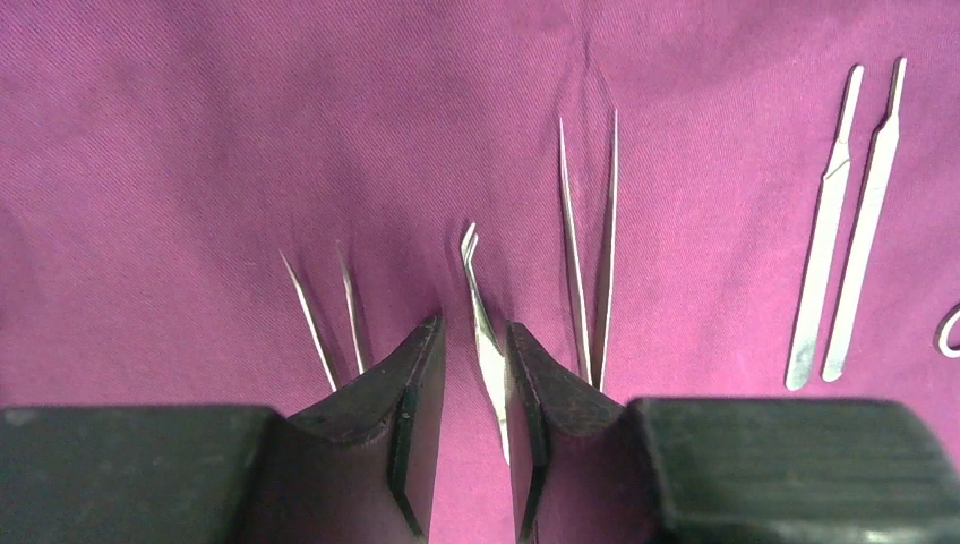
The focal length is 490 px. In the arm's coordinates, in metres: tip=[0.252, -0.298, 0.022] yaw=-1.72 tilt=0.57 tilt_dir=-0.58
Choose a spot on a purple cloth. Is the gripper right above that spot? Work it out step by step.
Purple cloth: at (231, 130)
Going straight down, the gripper lands at: (469, 330)
Gap right in the image ≈ -0.058 m
Gap up in the image ≈ 0.060 m
Image right, in the arm's axes = (cos(yaw), sin(yaw)) = (cos(-1.72), sin(-1.72)) = (-0.149, -0.989)
Image up, in the arm's axes = (-sin(yaw), cos(yaw)) = (0.989, -0.149)
Move = gap right × image right + gap up × image up = -0.058 × (-0.149, -0.989) + 0.060 × (0.989, -0.149) = (0.068, 0.048) m
Target = tip + move = (0.252, -0.298) + (0.068, 0.048) = (0.320, -0.250) m
Length of the move = √(0.068² + 0.048²) = 0.083 m
Lined up (within 0.02 m)? 0.083 ≥ 0.02, so no
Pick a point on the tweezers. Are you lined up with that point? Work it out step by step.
Tweezers: at (591, 354)
Going straight down, the gripper lands at: (469, 330)
Gap right in the image ≈ 0.043 m
Gap up in the image ≈ -0.015 m
Image right, in the arm's axes = (cos(yaw), sin(yaw)) = (cos(-1.72), sin(-1.72)) = (-0.149, -0.989)
Image up, in the arm's axes = (-sin(yaw), cos(yaw)) = (0.989, -0.149)
Move = gap right × image right + gap up × image up = 0.043 × (-0.149, -0.989) + (-0.015) × (0.989, -0.149) = (-0.021, -0.040) m
Target = tip + move = (0.252, -0.298) + (-0.021, -0.040) = (0.231, -0.338) m
Length of the move = √((-0.021)² + (-0.040)²) = 0.045 m
Lined up (within 0.02 m)? 0.045 ≥ 0.02, so no
